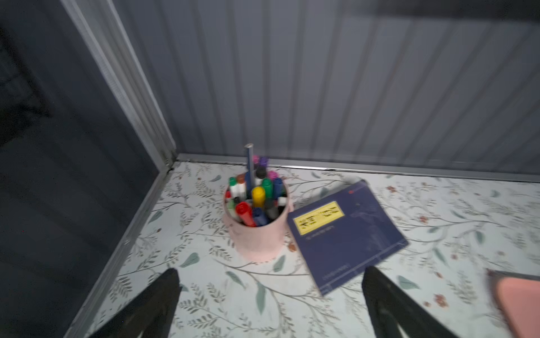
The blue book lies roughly 27.4 cm from the fingertips.
